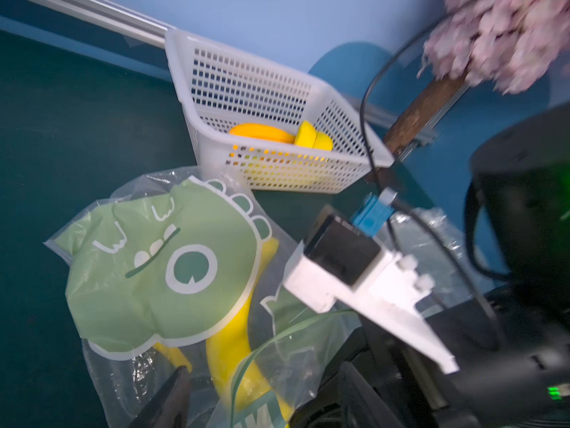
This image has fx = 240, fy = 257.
### Estimate depth: the surface at (357, 172). In cm, please.
43 cm.

### Is the surface at (80, 53) located more distant from the camera compared to the surface at (361, 239)? Write 1 for yes and 0 for no.
1

### The surface at (402, 334) — depth (cm)?
11 cm.

### is the surface at (410, 130) more distant from the lens than the surface at (399, 309)
Write 1 for yes and 0 for no.
1

### Give me the range from the camera to the surface at (260, 77). In cm, please.
46 cm.

### How far off is the surface at (361, 239) from the surface at (80, 53) (cm)?
53 cm.

### Judging from the image, how far is the surface at (260, 77) from the surface at (410, 130) (cm)?
33 cm.

